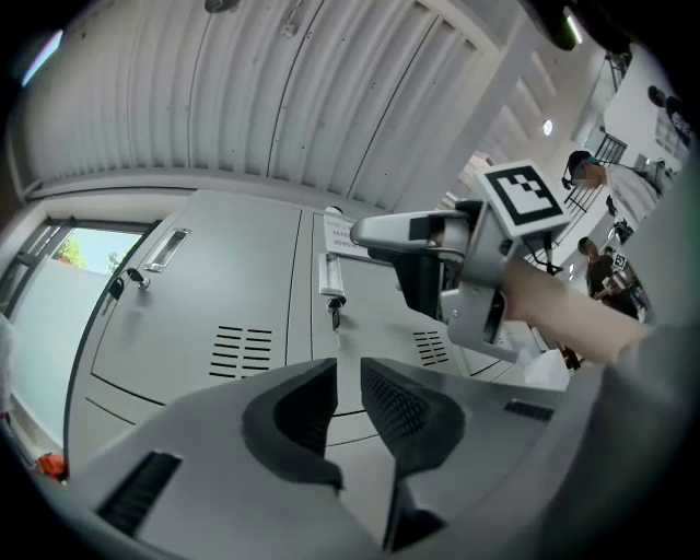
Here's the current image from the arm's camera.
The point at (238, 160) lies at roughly 98.3 centimetres from the camera.
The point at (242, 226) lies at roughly 27.5 centimetres from the camera.
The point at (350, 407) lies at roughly 16.0 centimetres from the camera.
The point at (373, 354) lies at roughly 21.5 centimetres from the camera.
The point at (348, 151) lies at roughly 110.8 centimetres from the camera.
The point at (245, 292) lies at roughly 20.2 centimetres from the camera.
